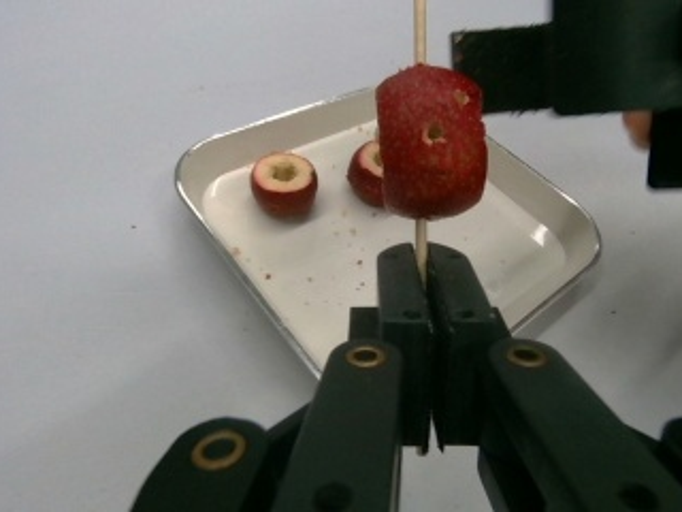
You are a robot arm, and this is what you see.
(1) camera to the spot at (145, 387) longer than camera to the spot at (331, 33)?
Solution: No.
(2) Find the real distance, not the image one, between the spot at (271, 274) and the spot at (331, 33). Reply in plain English.
Solution: The straight-line distance between the spot at (271, 274) and the spot at (331, 33) is 22.2 cm.
(3) What depth would a depth sensor at the camera report for the spot at (212, 101)? Reply in plain English.
Solution: The distance between the lens and the spot at (212, 101) is 26.4 cm.
